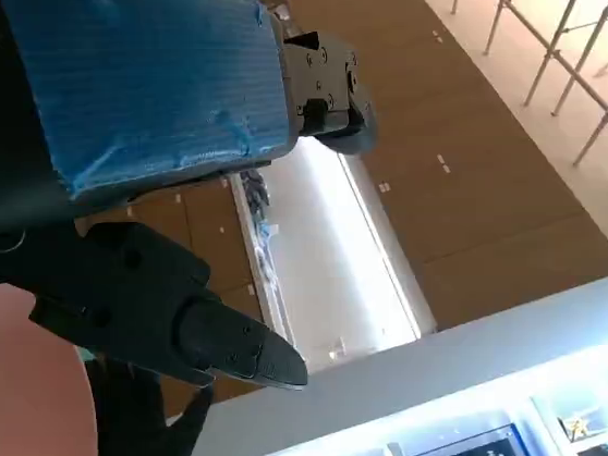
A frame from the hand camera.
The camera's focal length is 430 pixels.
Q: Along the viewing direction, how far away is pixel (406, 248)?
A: Close to 1.974 metres.
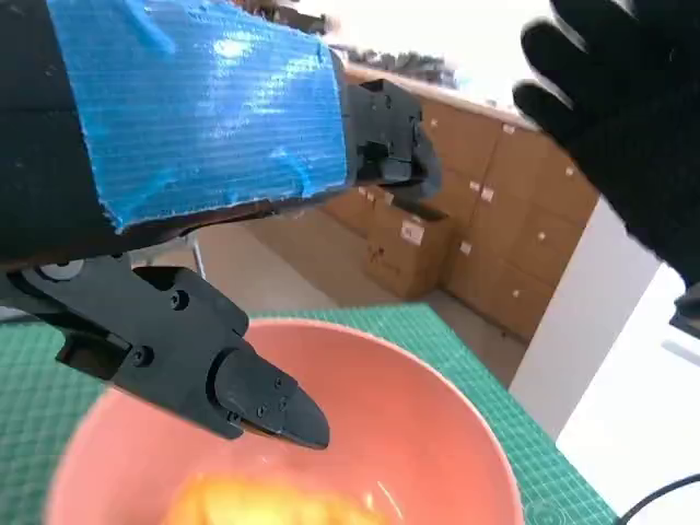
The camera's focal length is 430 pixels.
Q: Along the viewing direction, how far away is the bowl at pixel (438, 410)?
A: Close to 0.261 metres.
